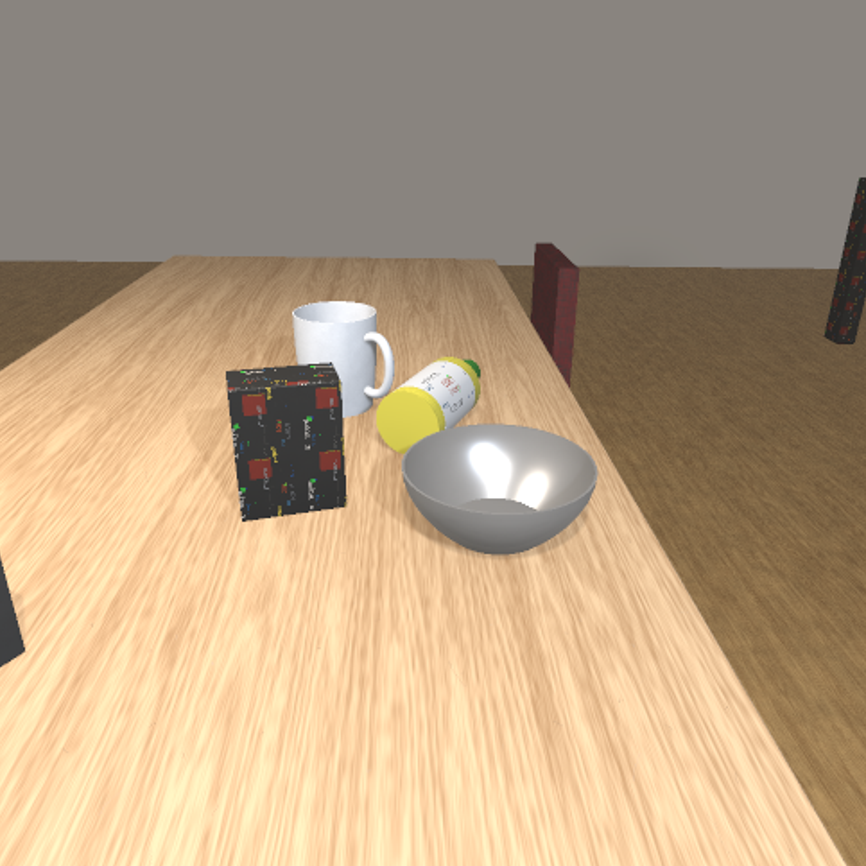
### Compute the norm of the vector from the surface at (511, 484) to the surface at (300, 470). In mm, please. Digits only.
177

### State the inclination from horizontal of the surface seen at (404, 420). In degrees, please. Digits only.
90

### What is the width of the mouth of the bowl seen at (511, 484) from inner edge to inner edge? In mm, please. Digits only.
146

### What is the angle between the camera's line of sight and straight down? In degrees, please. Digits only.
65

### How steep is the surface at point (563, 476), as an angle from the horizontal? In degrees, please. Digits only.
59

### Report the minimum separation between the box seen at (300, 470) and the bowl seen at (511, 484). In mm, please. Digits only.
50

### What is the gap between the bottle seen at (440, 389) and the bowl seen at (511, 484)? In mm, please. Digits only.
49

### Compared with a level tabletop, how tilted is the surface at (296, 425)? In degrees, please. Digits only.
90

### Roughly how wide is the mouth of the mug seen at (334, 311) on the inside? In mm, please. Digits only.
84

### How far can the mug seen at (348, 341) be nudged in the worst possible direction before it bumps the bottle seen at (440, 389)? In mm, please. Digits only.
18

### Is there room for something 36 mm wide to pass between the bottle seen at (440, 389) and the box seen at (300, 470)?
Yes

